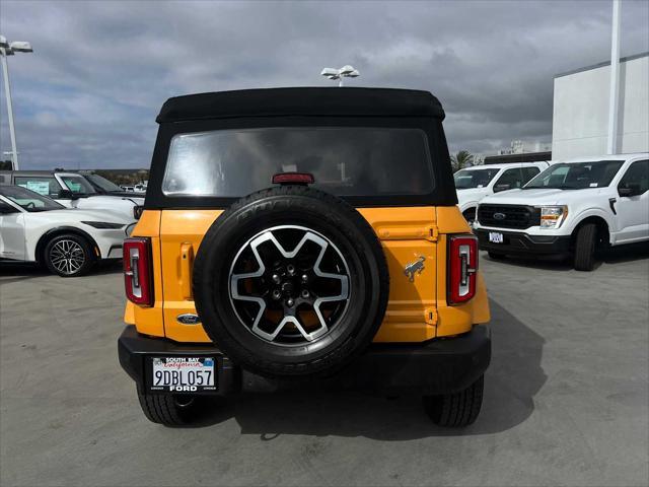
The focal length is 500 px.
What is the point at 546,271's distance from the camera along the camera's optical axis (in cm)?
783

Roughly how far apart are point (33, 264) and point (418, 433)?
824 cm

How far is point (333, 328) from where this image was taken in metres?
2.31

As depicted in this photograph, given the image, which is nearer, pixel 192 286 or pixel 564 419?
pixel 192 286

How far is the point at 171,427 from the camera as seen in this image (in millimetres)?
3062

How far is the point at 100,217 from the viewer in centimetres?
778

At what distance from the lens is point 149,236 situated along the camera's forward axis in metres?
2.58

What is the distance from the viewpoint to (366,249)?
7.36ft

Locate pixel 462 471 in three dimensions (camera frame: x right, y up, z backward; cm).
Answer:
(71, -117, -256)

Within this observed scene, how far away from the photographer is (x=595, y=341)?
14.7 ft

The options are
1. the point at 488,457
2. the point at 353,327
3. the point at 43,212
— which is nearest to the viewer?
the point at 353,327

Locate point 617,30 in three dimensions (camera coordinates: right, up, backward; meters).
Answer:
(8.94, 6.49, -15.21)

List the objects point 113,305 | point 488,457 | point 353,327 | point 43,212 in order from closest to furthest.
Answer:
point 353,327, point 488,457, point 113,305, point 43,212

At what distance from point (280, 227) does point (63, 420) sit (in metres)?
2.11

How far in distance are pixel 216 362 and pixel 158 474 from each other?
0.69 m

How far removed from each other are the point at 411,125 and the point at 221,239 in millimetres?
1210

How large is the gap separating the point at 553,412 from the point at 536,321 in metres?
2.11

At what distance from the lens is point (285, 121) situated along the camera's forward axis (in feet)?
8.82

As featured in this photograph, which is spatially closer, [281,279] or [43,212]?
[281,279]

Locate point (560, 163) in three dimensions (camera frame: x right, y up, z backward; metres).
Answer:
(4.35, 1.47, -9.18)

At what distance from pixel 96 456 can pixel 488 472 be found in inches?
83.1

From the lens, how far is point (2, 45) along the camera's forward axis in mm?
16844

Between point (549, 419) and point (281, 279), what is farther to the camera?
point (549, 419)
